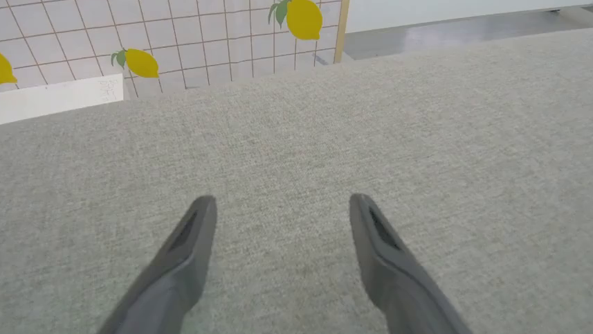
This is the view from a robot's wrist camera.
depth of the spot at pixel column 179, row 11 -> Close to 610 millimetres.
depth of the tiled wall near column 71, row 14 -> Close to 543 millimetres.
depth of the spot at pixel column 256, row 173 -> Close to 148 millimetres.
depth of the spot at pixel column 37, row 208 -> Close to 128 millimetres.
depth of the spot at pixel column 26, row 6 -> Close to 509 millimetres.
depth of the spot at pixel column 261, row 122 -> Close to 179 millimetres.
